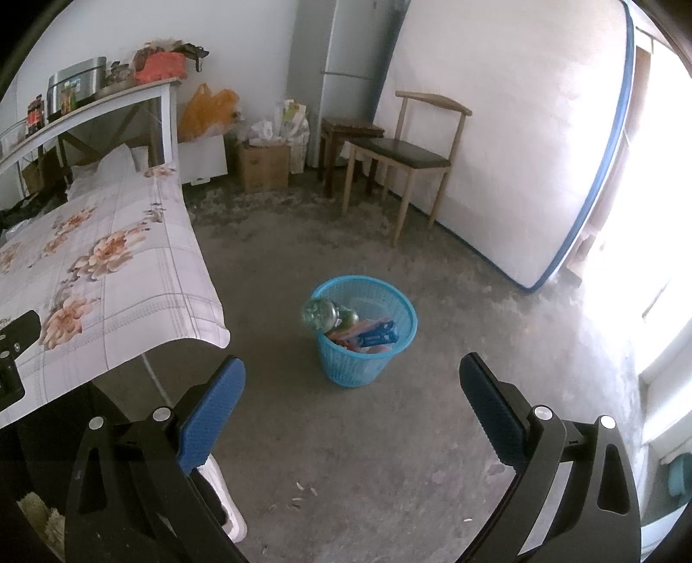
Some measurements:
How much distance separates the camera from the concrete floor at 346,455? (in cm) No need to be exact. 56
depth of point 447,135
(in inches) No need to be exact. 48
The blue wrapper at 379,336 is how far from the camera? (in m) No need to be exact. 0.64
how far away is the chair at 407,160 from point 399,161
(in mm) 33
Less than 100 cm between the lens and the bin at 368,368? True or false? True.
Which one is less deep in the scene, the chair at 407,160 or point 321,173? chair at 407,160
